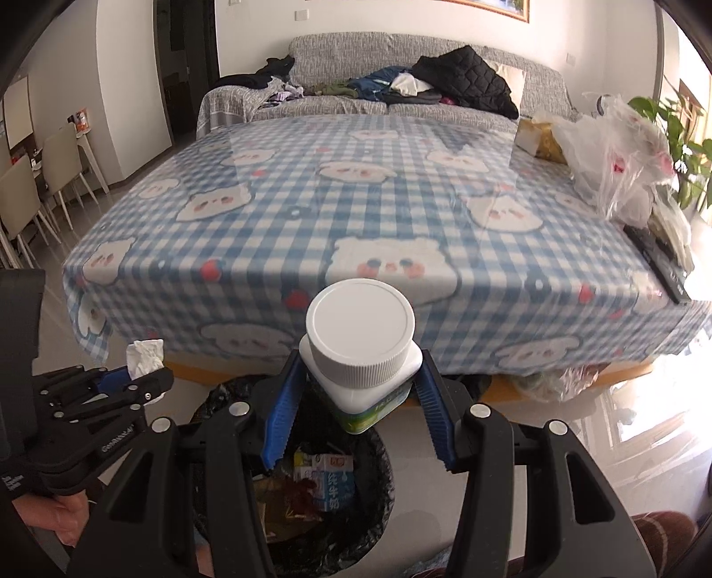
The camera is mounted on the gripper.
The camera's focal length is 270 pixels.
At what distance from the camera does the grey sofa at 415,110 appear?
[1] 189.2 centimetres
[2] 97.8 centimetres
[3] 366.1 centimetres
[2] 97.8 centimetres
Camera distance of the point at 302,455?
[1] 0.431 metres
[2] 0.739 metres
[1] 0.431 metres
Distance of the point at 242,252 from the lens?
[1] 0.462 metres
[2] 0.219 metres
[2] 0.219 metres
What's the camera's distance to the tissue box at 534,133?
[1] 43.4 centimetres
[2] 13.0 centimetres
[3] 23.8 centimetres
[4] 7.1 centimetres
[1] 43.4 centimetres
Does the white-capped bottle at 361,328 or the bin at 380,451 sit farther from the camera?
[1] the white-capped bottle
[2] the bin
[2] the bin
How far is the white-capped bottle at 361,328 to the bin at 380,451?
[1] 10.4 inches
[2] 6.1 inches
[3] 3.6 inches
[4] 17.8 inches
[1] 10.4 inches
